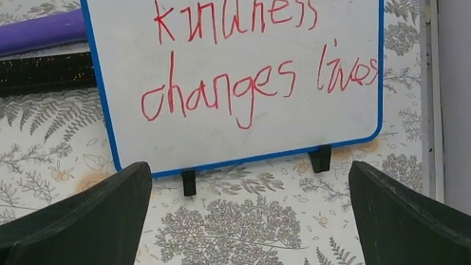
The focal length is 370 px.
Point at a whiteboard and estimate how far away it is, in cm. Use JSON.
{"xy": [235, 61], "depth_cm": 37.7}
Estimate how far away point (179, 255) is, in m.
0.385
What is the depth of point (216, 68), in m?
0.375
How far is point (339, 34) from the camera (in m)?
0.393
